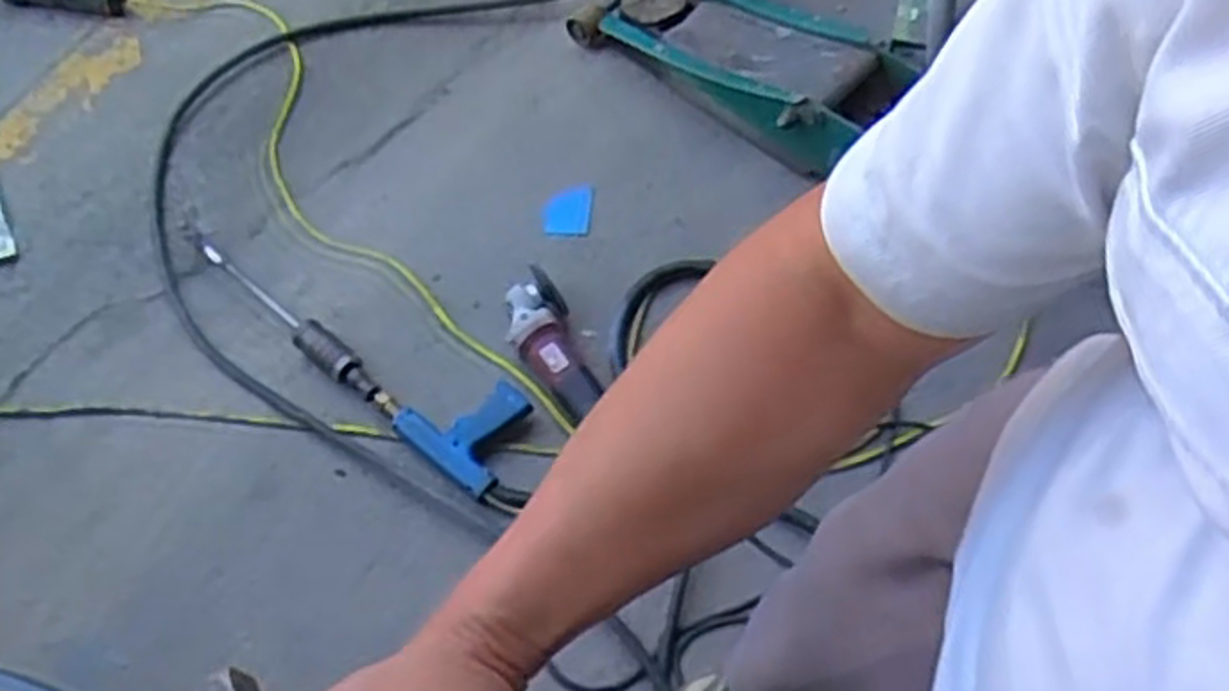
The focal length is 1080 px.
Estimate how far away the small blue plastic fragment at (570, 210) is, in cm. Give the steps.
Edge pixels: (542, 210), (592, 210)
Real span ≈ 7.7 cm
Span in the image = 592 - 542 = 50 px
Distance from the camera = focal length × real span / span in the image = 1080 × 7.7 / 50 = 166.3 cm
